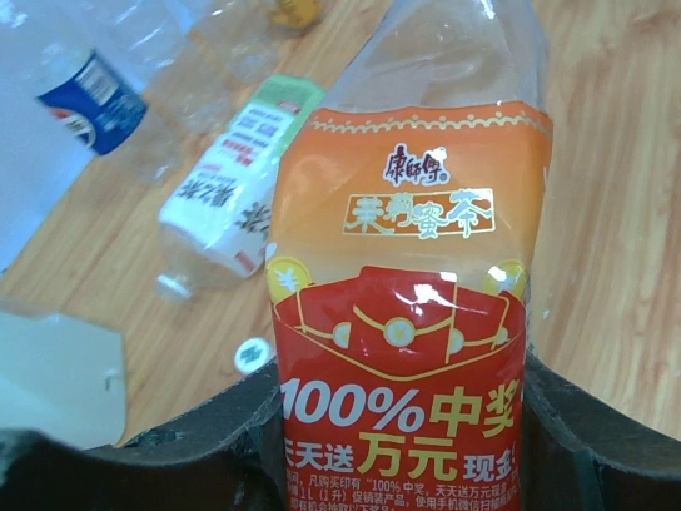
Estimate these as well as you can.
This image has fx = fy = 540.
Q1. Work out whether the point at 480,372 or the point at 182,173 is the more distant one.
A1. the point at 182,173

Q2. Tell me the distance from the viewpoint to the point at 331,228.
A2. 3.4 inches

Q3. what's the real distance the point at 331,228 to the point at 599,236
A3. 14.0 inches

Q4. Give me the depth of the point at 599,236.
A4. 15.1 inches

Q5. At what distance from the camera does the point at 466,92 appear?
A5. 3.6 inches

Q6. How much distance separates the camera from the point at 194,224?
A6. 17.8 inches

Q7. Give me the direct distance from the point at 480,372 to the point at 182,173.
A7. 22.7 inches

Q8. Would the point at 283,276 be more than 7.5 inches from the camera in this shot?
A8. no

